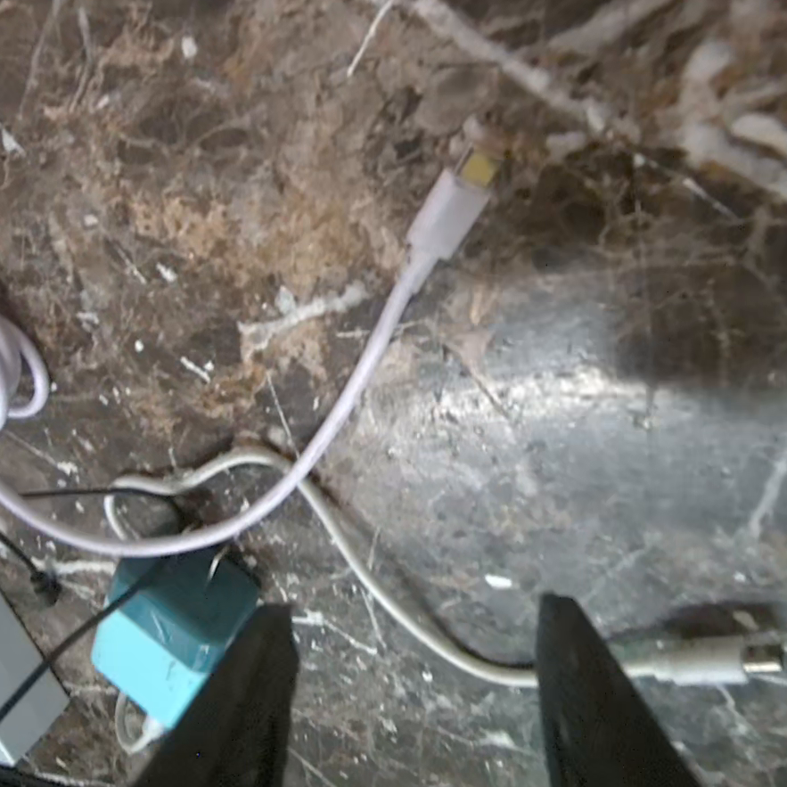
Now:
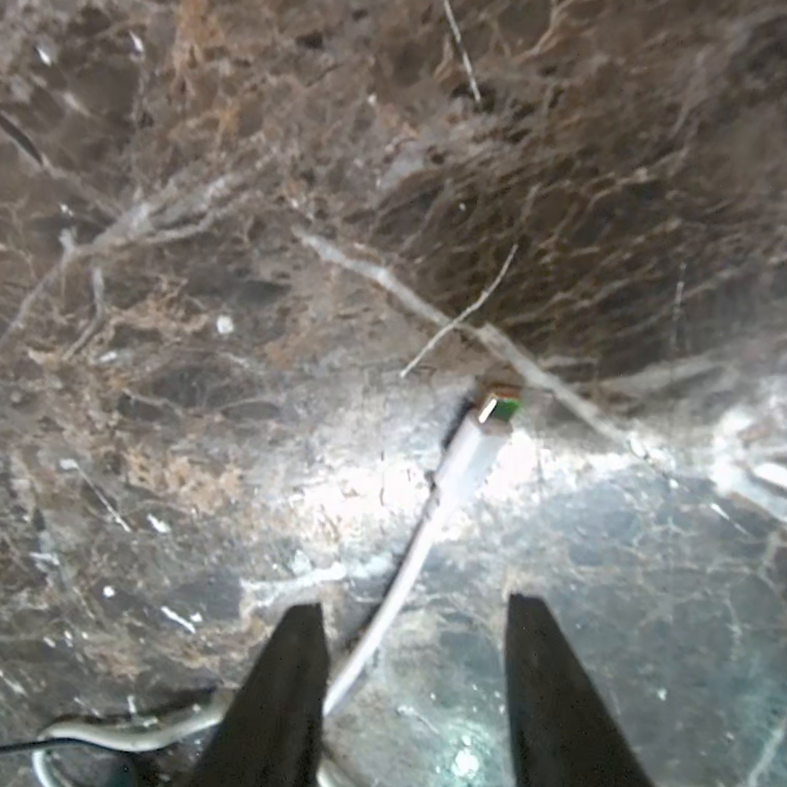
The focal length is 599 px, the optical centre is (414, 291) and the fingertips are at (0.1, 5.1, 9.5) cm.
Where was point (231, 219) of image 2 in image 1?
out of view
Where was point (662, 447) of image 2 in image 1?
[622, 114]
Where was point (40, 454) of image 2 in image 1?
[68, 213]
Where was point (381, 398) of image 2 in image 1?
[333, 104]
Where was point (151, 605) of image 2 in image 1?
[172, 356]
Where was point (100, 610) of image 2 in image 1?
[135, 365]
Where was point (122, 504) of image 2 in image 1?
[136, 256]
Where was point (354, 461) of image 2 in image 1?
[318, 181]
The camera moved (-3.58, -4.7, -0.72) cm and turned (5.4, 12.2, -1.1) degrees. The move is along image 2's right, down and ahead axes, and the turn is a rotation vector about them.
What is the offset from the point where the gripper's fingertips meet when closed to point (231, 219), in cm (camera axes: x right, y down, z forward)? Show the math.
Same point in image 1: out of view, so can't triangulate
Depth ≈ 12.5 cm
Right of the camera = (x - centre x) * depth / focal length = (231 - 414) * 12.5 / 599 = -3.8 cm
Down from the camera = (y - centre y) * depth / focal length = (219 - 291) * 12.5 / 599 = -1.5 cm
From the fingertips = (right, down, depth) - fingertips = (-3.8, -1.5, 12.5) - (0.1, 5.1, 9.5) = (-3.9, -6.6, 3.0) cm
Between the fingers? no
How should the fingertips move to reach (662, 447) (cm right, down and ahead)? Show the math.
Same point in image 1: (622, 114)
Lens distortion: small
Without the rotation = (622, 114) rotated by (-5.4, -12.2, 1.1) degrees = (487, 184)
Parallax in y = 184 - 447 = -263 px
Pixels from centre = 184 - 291 = -107 px
Depth = (focal length * move down - pixels from centre * move ahead) / parallax = (599 * (-4.7) - (-107) * (-0.72)) / (-263) = (-2815.3 - 77.04) / (-263) = -2892.34 / (-263) = 11.0 cm
Right of the camera ≈ 4.6 cm
Down from the camera ≈ 2.7 cm
From the fingertips = (right, down, depth) - fingertips = (4.6, 2.7, 11.0) - (0.1, 5.1, 9.5) = (4.5, -2.4, 1.5) cm
Between the fingers? no
